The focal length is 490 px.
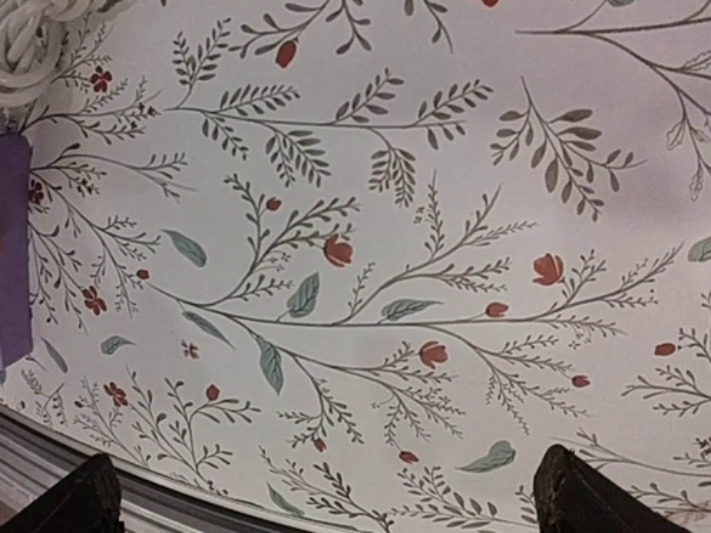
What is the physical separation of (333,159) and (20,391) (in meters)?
0.324

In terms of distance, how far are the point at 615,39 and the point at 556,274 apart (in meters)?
0.086

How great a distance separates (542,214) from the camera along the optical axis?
165mm

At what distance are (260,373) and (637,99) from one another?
0.643ft

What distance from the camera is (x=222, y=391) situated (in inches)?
9.37

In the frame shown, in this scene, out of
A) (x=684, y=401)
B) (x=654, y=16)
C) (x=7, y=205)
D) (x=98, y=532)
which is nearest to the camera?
(x=98, y=532)

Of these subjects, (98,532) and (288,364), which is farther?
(288,364)

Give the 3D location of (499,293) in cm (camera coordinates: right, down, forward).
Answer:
(5.4, 1.0, 17.9)

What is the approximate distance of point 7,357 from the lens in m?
0.268

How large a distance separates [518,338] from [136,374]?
0.205m

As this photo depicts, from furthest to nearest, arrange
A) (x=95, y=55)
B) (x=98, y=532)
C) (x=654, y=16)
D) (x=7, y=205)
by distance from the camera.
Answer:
(x=7, y=205) → (x=95, y=55) → (x=654, y=16) → (x=98, y=532)

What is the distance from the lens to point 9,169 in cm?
22.2

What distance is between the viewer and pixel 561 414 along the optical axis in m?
0.186

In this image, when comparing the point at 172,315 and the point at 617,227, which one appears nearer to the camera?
the point at 617,227

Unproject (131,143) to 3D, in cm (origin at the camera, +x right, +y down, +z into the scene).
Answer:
(-10.6, -5.7, 20.9)

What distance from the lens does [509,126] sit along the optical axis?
15.9cm

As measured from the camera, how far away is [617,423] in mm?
180

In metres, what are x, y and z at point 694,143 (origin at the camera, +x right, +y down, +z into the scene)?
(0.119, -0.040, 0.139)

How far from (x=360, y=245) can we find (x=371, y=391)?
6.6 cm

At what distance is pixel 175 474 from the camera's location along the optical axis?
278mm

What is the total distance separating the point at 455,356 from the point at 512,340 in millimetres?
24

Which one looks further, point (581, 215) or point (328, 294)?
point (328, 294)

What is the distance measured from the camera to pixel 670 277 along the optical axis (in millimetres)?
156
